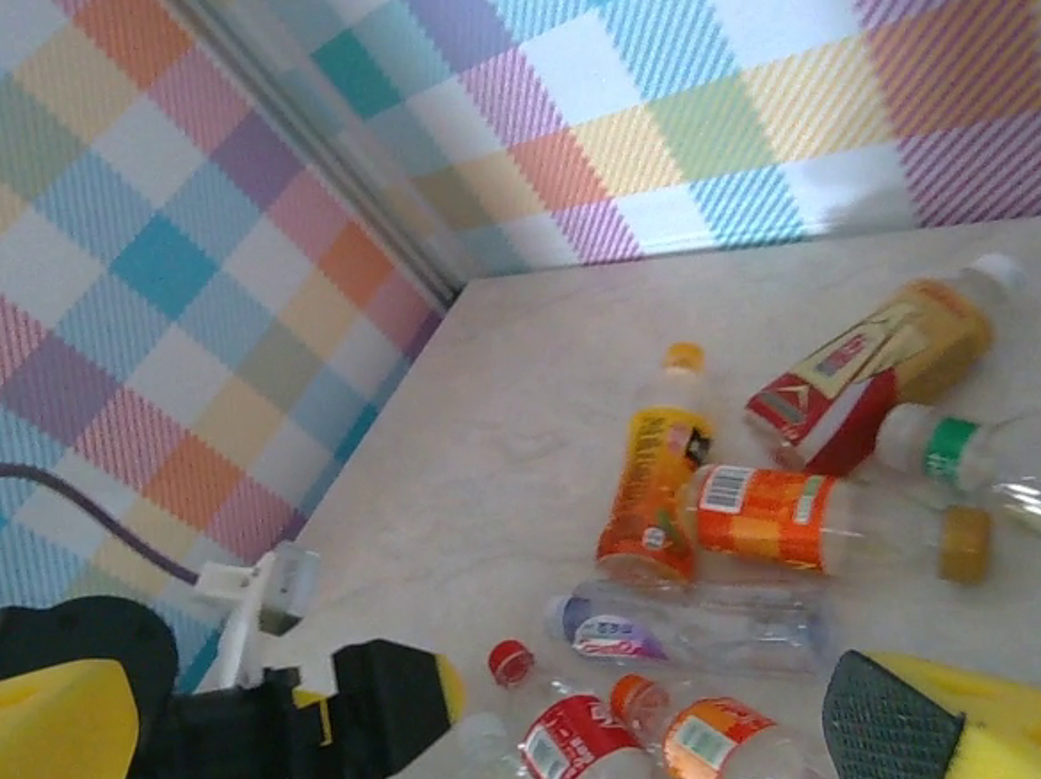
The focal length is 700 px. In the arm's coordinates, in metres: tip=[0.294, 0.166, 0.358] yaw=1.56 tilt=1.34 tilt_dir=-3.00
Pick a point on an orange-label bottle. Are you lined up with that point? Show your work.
Orange-label bottle: pixel (780, 516)
Spot straight below the gripper: below the image
Error right in the image: about 0.024 m
Error up in the image: about 0.222 m
Image right, in the arm's axes = (cos(yaw), sin(yaw)) = (cos(1.56), sin(1.56)) = (0.011, 1.000)
Image up, in the arm's axes = (-sin(yaw), cos(yaw)) = (-1.000, 0.011)
Move = error right * image right + error up * image up = 0.024 * (0.011, 1.000) + 0.222 * (-1.000, 0.011) = (-0.222, 0.026) m
New position = tip + move = (0.294, 0.166) + (-0.222, 0.026) = (0.072, 0.192) m
Length of the move = sqrt((-0.222)^2 + 0.026^2) = 0.224 m
Lined up (within 0.02 m)? 0.224 >= 0.02, so no
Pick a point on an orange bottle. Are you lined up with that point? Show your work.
Orange bottle: pixel (655, 472)
Spot straight below the gripper: below the image
Error right in the image: about -0.040 m
Error up in the image: about 0.294 m
Image right, in the arm's axes = (cos(yaw), sin(yaw)) = (cos(1.56), sin(1.56)) = (0.011, 1.000)
Image up, in the arm's axes = (-sin(yaw), cos(yaw)) = (-1.000, 0.011)
Move = error right * image right + error up * image up = -0.040 * (0.011, 1.000) + 0.294 * (-1.000, 0.011) = (-0.294, -0.037) m
New position = tip + move = (0.294, 0.166) + (-0.294, -0.037) = (0.000, 0.129) m
Length of the move = sqrt((-0.294)^2 + (-0.037)^2) = 0.296 m
Lined up (within 0.02 m)? 0.296 >= 0.02, so no
